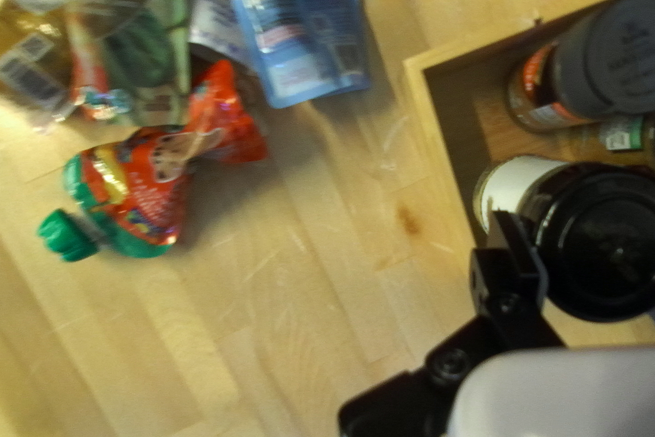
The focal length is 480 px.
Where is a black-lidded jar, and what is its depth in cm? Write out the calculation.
Pixel: (615, 243)
Edge pixels: (543, 263), (643, 174)
Size in pixels = √((643 - 543)² + (263 - 174)²) = 134 px
Real size ≈ 3.6 cm
Distance from the camera = focal length · real size / size in pixels = 480 · 3.6 / 134 = 12.9 cm
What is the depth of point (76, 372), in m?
0.304
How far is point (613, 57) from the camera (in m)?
0.174
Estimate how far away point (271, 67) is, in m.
0.244
